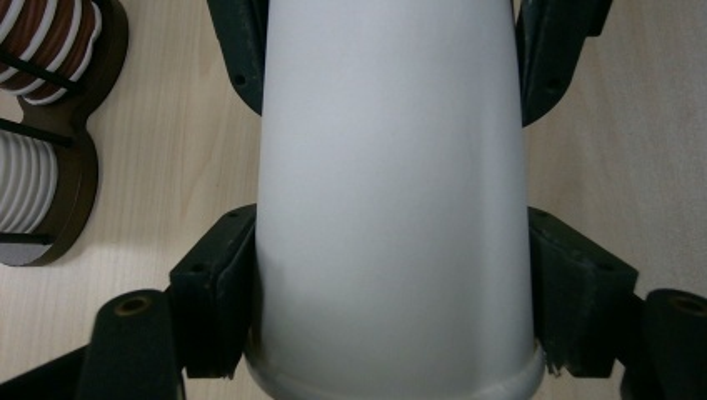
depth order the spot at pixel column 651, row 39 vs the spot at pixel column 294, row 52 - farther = The spot at pixel column 651, row 39
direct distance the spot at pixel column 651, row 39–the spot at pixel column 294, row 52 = 15.0 cm
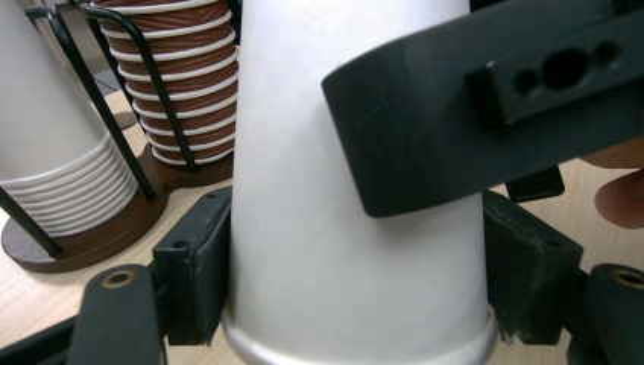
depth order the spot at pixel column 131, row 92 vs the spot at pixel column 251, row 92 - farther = The spot at pixel column 131, row 92
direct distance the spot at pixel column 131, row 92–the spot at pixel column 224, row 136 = 7.0 cm
